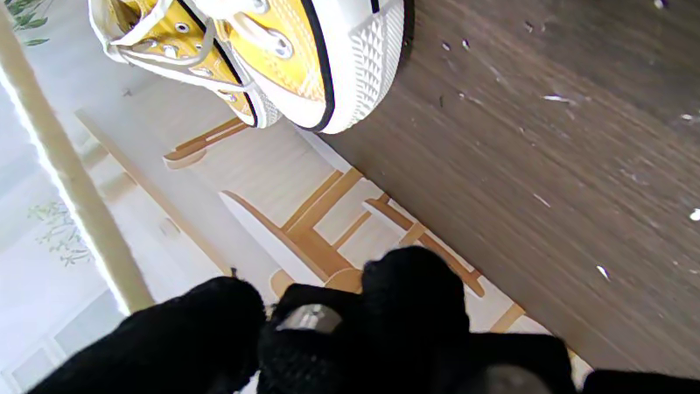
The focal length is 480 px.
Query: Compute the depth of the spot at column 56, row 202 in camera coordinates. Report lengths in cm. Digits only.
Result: 53.3
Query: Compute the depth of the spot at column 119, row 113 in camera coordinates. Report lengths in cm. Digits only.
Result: 57.4
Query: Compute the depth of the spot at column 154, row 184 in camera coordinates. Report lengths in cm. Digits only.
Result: 52.1
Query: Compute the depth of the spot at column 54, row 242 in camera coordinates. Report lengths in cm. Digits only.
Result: 51.3
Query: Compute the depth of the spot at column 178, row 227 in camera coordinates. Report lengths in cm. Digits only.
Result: 49.4
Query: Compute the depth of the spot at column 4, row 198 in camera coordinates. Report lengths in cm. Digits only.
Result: 54.8
